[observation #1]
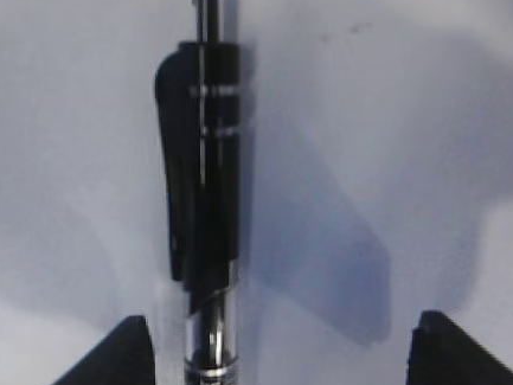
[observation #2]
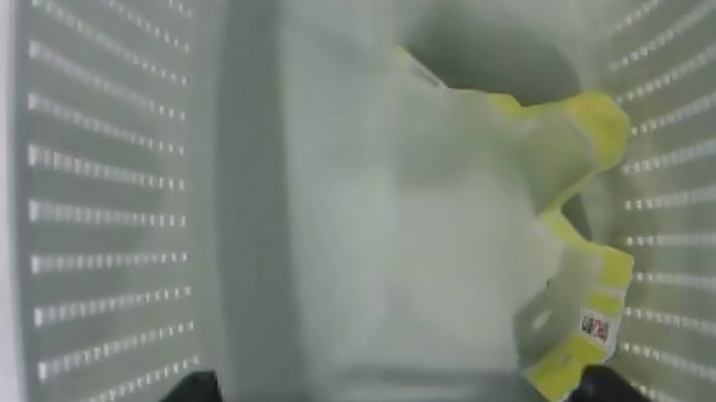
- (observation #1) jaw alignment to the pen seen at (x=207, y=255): left 1.4 centimetres, up 1.7 centimetres
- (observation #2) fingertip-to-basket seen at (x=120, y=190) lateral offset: left 7.0 centimetres
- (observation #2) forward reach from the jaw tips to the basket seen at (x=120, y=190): 10.0 centimetres
